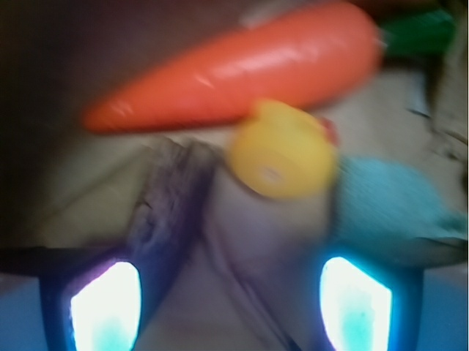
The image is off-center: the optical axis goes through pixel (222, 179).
pos of the orange carrot relative to cam, x right, y down, z forward, in cm
(0.3, -3.0, 6.4)
Tell me the x, y and z of the yellow toy as seen from the camera, in cm, with x right, y down, z forward.
(1.6, -0.8, 6.4)
How is the wood chip positioned relative to the camera? Give its x, y, z in cm, where the axes are x right, y down, z forward.
(-1.8, 1.1, 7.7)
